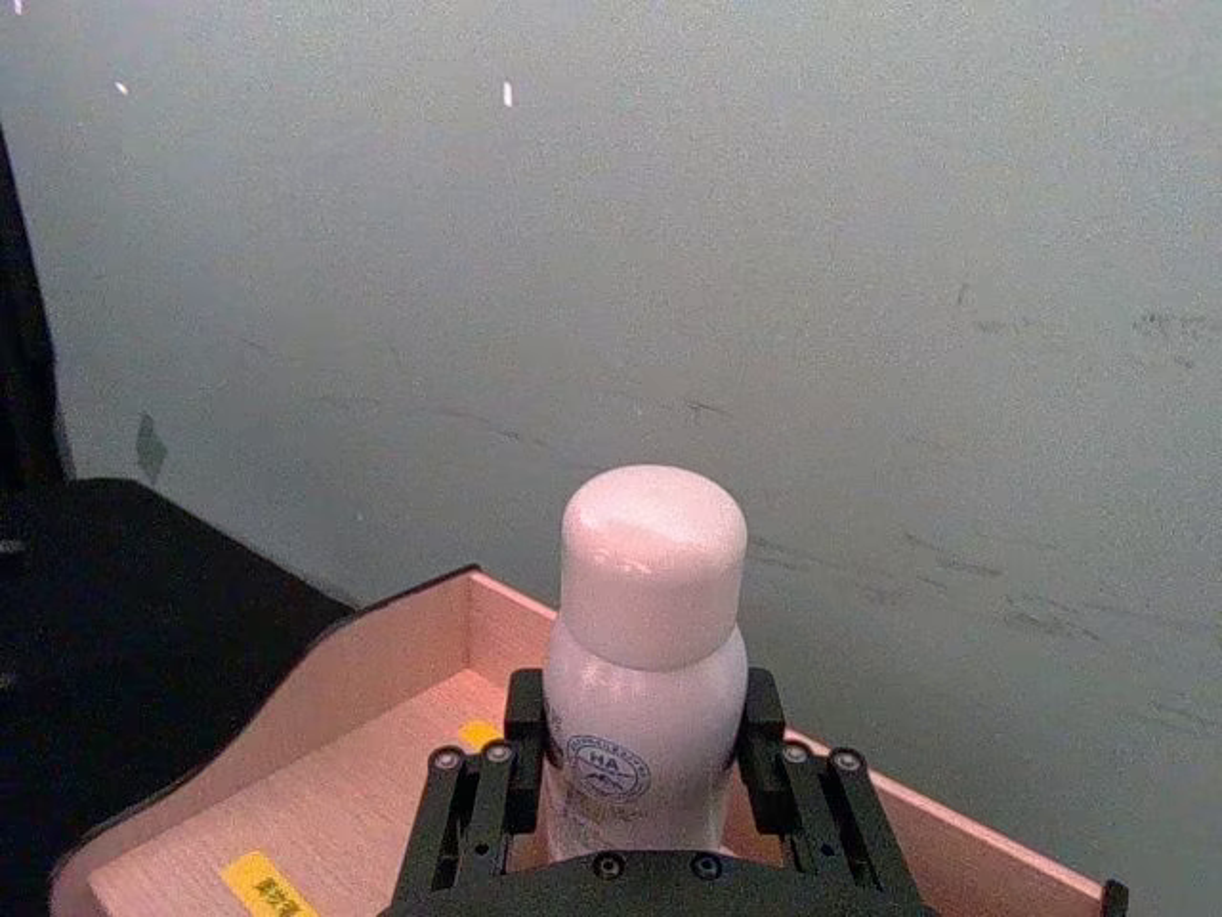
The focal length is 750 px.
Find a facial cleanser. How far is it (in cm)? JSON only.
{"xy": [646, 648], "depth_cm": 12.8}
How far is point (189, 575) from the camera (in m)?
0.610
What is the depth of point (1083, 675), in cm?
28.9
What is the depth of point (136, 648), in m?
0.514
